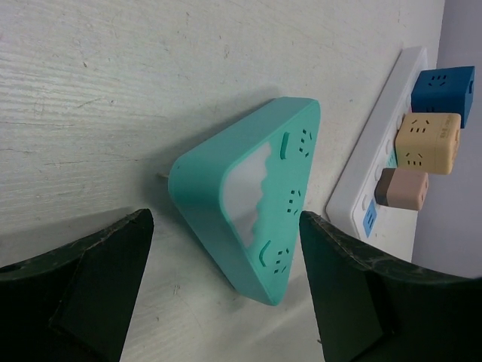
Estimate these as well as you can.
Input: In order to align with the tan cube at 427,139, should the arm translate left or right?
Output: right
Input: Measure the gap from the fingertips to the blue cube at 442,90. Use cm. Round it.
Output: about 37 cm
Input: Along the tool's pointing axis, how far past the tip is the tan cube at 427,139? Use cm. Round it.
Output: about 18 cm
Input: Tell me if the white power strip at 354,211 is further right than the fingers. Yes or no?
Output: yes
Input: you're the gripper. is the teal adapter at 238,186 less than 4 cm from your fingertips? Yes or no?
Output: yes
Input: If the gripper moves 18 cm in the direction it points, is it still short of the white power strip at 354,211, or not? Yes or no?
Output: no
